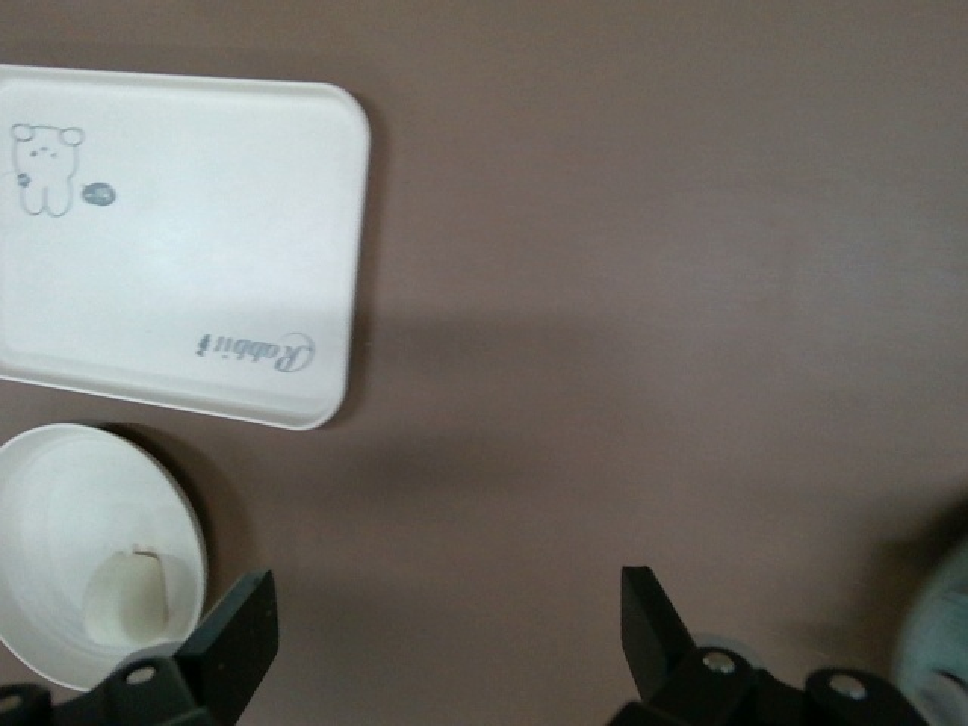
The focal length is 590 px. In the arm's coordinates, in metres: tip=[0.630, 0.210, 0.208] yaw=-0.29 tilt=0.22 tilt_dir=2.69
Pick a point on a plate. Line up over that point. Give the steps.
Plate: pixel (85, 498)
Going straight down, the gripper lands at: (538, 433)
Gap right in the picture ≈ -0.338 m
Gap up in the picture ≈ -0.058 m
Picture right, in the arm's axes = (cos(yaw), sin(yaw)) = (cos(-0.29), sin(-0.29)) = (0.958, -0.286)
Picture up, in the arm's axes = (-sin(yaw), cos(yaw)) = (0.286, 0.958)
Move = gap right × picture right + gap up × picture up = -0.338 × (0.958, -0.286) + (-0.058) × (0.286, 0.958) = (-0.340, 0.041) m
New position = tip + move = (0.630, 0.210) + (-0.340, 0.041) = (0.290, 0.251) m
Length of the move = √((-0.340)² + 0.041²) = 0.342 m
Already lined up (within 0.02 m)? 0.342 ≥ 0.02, so no
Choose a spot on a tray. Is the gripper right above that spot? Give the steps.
Tray: pixel (183, 210)
Going straight down, the gripper lands at: (538, 433)
Gap right in the picture ≈ -0.240 m
Gap up in the picture ≈ 0.147 m
Picture right, in the arm's axes = (cos(yaw), sin(yaw)) = (cos(-0.29), sin(-0.29)) = (0.958, -0.286)
Picture up, in the arm's axes = (-sin(yaw), cos(yaw)) = (0.286, 0.958)
Move = gap right × picture right + gap up × picture up = -0.240 × (0.958, -0.286) + 0.147 × (0.286, 0.958) = (-0.188, 0.209) m
New position = tip + move = (0.630, 0.210) + (-0.188, 0.209) = (0.442, 0.419) m
Length of the move = √((-0.188)² + 0.209²) = 0.281 m
Lined up (within 0.02 m)? 0.281 ≥ 0.02, so no
